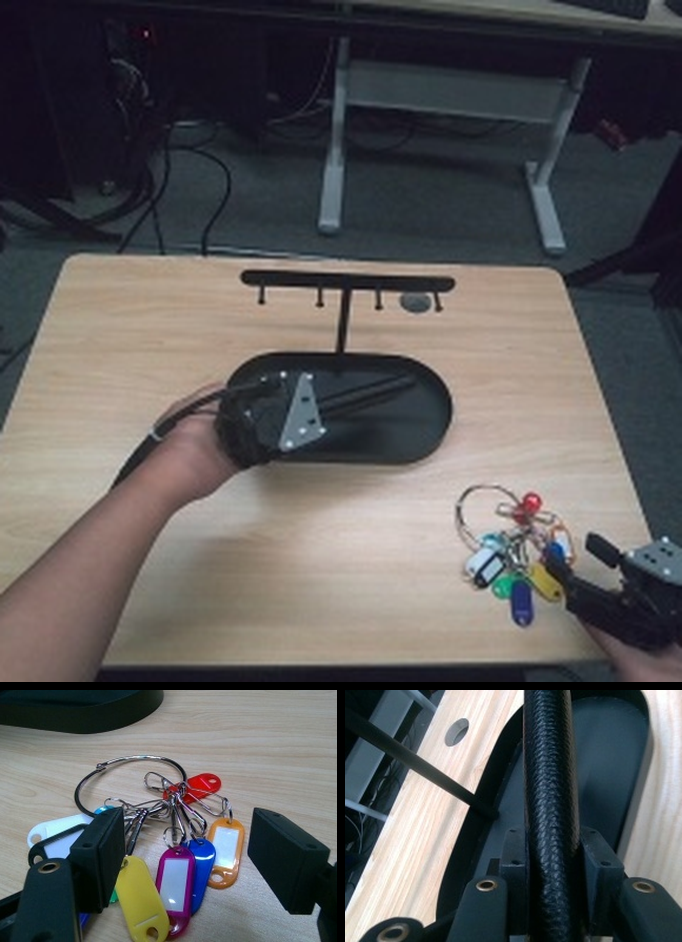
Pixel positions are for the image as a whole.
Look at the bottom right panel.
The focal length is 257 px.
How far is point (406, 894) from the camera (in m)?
0.316
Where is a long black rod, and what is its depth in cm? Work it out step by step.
Position in the image: (551, 779)
Opposite edges: (527, 831), (579, 830)
Apparent size = sqrt((579 - 527)^2 + (831 - 830)^2) = 52 px
Actual size ≈ 1.9 cm
Distance from the camera = focal length * actual size / apparent size = 257 * 1.9 / 52 = 9.4 cm
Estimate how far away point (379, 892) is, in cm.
34.7
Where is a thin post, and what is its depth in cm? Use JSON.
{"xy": [423, 772], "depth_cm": 20.4}
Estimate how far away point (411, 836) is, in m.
0.353
